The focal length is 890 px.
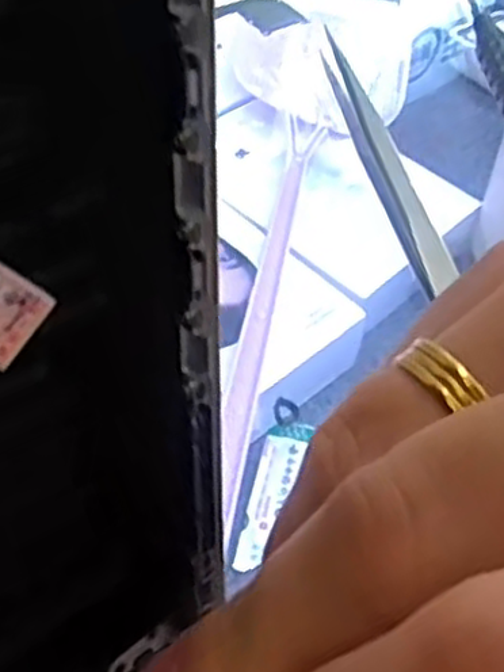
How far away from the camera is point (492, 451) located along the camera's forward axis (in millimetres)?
87

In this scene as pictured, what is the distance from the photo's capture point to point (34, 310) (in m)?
0.083

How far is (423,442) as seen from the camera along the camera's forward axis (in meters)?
0.090

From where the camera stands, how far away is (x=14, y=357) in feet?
0.275

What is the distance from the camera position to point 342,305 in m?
0.512

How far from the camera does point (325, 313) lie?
0.518 m

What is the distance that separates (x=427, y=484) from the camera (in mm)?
88

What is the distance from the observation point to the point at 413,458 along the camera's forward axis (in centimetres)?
9.0
